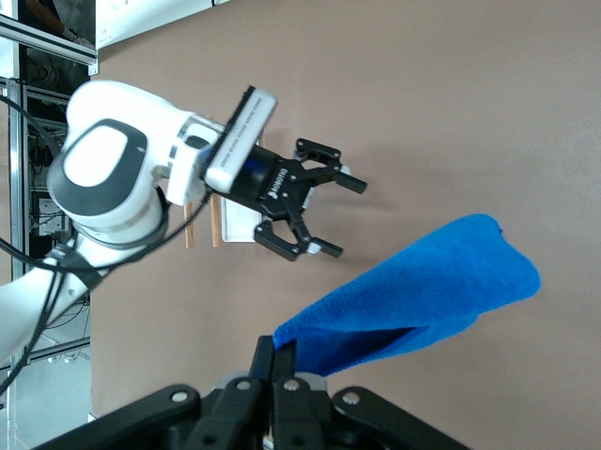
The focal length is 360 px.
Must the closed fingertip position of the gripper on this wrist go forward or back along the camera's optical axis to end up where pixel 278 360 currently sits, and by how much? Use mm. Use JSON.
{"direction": "back", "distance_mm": 27}

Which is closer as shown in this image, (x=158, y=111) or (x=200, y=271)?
(x=158, y=111)

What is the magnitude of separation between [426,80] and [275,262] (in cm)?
43.0

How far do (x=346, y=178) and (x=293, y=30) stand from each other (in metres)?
0.399

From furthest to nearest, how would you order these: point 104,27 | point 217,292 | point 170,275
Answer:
point 104,27 → point 170,275 → point 217,292

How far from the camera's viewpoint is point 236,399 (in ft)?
0.360

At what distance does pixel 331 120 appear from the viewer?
66.2 centimetres

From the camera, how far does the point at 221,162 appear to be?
372 millimetres

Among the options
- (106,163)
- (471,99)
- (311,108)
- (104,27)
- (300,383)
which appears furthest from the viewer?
(104,27)

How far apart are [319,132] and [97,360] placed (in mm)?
1046

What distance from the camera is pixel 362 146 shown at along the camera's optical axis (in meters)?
0.627

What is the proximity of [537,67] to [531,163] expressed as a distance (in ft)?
0.418

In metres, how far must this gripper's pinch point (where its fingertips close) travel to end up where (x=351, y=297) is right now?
0.043

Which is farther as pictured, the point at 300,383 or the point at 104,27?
the point at 104,27

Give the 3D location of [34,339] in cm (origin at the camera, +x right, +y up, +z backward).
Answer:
(-32.3, -13.7, -43.3)

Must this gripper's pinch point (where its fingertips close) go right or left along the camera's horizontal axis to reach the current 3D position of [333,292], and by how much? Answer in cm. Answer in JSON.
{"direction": "right", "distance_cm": 2.5}

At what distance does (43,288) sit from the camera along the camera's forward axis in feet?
1.454

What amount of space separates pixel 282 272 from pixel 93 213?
0.426 metres

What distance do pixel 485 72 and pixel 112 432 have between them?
59.3 centimetres

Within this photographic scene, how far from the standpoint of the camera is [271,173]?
429mm

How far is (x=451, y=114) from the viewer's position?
545 mm

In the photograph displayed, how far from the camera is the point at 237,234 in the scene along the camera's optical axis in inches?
31.33

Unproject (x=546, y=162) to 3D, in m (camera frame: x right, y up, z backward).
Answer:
(0.323, 0.085, -0.478)

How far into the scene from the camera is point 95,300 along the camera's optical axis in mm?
1160

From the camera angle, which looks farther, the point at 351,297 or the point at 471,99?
the point at 471,99

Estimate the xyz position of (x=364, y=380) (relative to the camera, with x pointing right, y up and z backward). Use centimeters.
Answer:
(10.8, -26.9, -63.3)

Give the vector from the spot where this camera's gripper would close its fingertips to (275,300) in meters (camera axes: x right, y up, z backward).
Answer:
(-0.045, -0.091, -0.578)
